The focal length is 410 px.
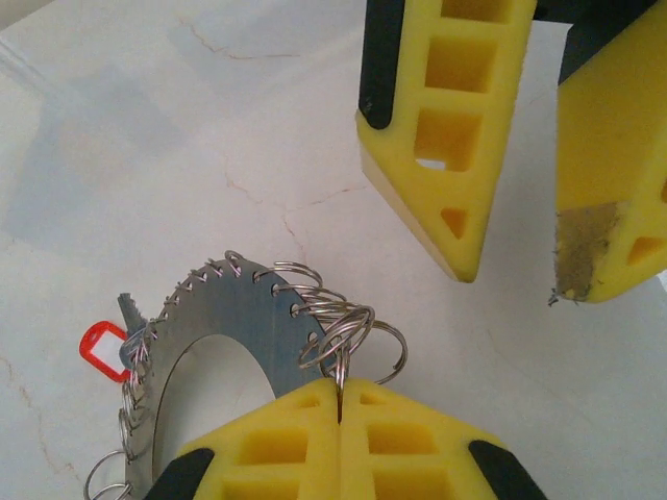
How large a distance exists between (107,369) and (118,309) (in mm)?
35

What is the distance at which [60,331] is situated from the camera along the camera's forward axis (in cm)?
24.0

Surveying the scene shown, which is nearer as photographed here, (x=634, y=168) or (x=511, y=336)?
(x=634, y=168)

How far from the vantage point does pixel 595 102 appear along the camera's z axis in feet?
0.296

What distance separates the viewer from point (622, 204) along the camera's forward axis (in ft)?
0.242

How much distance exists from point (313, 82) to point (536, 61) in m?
0.125

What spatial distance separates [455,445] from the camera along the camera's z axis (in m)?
0.063

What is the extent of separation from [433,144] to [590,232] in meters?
0.037

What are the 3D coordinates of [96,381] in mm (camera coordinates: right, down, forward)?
(-124, 69, 212)

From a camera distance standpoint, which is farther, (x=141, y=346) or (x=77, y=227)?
(x=77, y=227)

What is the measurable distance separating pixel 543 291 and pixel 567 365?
0.027 m

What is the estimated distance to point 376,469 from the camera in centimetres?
5.9

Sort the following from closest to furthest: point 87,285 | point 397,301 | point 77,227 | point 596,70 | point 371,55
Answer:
point 371,55, point 596,70, point 397,301, point 87,285, point 77,227

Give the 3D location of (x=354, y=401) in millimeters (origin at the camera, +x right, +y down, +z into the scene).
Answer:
(4, 30, 80)

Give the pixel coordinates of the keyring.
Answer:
(226,330)

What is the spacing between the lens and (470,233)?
7.7 cm

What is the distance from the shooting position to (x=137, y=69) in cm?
35.5

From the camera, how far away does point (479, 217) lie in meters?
0.076
